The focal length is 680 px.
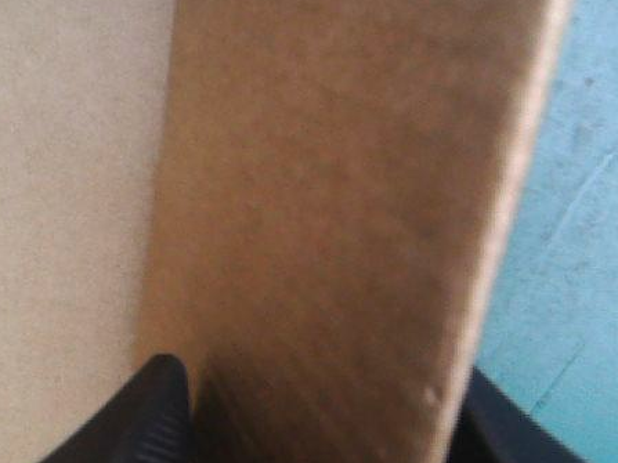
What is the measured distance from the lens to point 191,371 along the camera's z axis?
141mm

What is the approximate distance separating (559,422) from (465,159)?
129 mm

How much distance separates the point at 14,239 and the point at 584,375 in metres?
0.149

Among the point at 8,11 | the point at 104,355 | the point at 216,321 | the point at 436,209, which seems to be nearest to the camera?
the point at 436,209

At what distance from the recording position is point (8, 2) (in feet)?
0.520

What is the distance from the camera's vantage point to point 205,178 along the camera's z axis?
138 millimetres

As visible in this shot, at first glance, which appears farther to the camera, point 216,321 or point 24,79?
point 24,79

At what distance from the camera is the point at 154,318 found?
16.5cm

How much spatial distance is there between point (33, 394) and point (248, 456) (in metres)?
0.092

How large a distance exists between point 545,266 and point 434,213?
0.102 m

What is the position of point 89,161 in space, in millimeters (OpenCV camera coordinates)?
(-54, -17, 168)

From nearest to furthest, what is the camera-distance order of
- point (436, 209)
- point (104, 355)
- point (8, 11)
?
point (436, 209) → point (8, 11) → point (104, 355)

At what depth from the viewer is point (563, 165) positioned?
16.5cm

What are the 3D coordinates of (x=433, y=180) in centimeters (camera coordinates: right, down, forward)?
(1.4, -0.6, 7.9)

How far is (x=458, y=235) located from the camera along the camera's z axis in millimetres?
76

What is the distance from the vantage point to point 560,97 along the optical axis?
0.161 meters

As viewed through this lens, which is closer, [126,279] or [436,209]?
[436,209]

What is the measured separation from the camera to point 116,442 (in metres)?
0.088

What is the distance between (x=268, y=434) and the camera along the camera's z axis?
0.367 ft

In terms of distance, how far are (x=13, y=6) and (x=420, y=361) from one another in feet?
0.432

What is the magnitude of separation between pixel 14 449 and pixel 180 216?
0.298 feet

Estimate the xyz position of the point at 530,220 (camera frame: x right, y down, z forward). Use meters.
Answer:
(0.054, -0.003, 0.168)
